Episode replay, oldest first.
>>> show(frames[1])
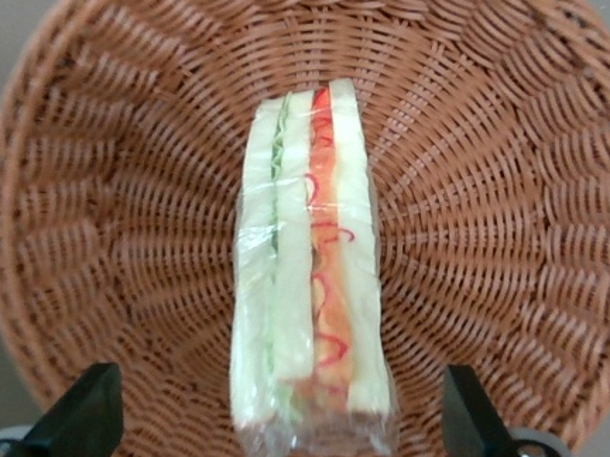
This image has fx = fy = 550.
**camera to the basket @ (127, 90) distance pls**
25.7 centimetres

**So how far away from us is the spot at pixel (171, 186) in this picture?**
28.2 centimetres

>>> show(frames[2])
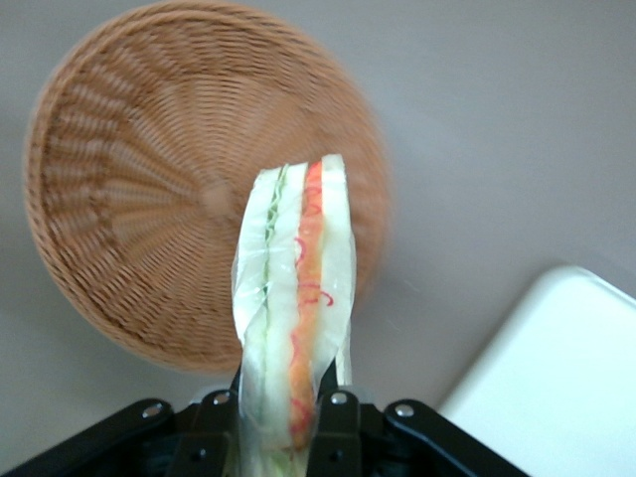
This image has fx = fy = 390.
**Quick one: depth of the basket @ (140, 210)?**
35.7 centimetres

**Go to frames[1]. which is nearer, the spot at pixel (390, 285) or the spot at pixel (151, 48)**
The spot at pixel (151, 48)

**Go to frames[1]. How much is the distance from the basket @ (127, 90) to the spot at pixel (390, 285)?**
16.2 centimetres

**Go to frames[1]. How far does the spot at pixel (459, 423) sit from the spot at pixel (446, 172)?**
16.4 centimetres

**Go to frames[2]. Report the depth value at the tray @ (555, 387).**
37.3 centimetres

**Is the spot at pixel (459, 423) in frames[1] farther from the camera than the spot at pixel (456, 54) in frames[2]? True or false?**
False

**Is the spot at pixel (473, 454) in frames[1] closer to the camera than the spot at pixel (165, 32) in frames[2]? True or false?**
True

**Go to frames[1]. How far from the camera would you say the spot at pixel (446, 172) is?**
27.1 centimetres

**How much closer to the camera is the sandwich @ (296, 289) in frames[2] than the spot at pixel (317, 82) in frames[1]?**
12.3 centimetres

